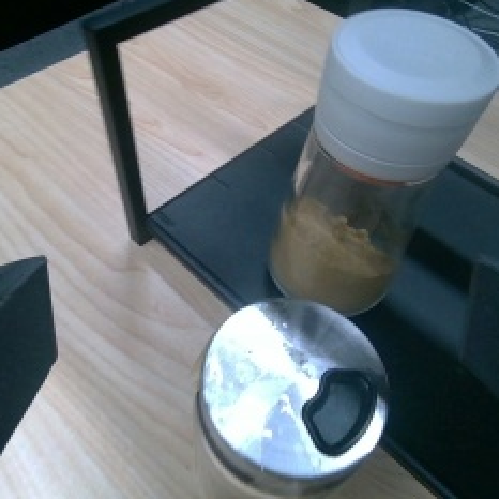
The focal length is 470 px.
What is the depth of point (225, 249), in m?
0.273
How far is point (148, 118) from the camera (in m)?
0.366
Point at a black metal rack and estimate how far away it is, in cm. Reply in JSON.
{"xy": [114, 114], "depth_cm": 21.1}
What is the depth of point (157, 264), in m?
0.281
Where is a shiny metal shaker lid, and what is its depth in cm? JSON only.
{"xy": [292, 397], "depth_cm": 12.8}
